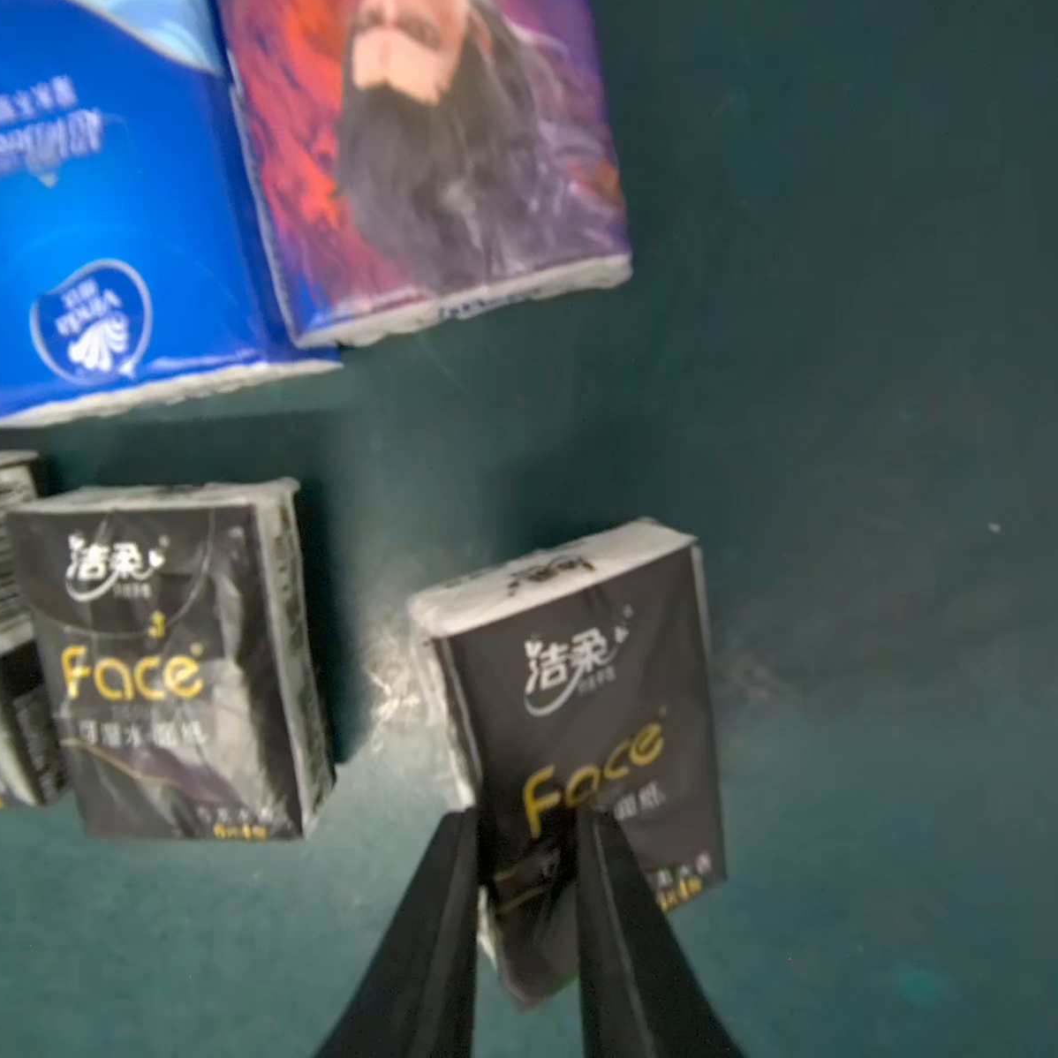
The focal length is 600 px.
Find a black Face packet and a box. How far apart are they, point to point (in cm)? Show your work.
Black Face packet: pixel (563, 644), depth: about 9.0 cm
Box: pixel (434, 172), depth: about 8.5 cm
Difference in the image plane: about 6.6 cm
Depth difference = 9.0 - 8.5 = 0.5 cm
Straight-line distance = sqrt(difference in the image plane^2 + depth difference^2) = sqrt(6.6^2 + 0.5^2) = 6.6 cm
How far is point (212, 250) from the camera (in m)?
0.089
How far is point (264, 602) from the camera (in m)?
0.106
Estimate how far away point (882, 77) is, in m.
0.101
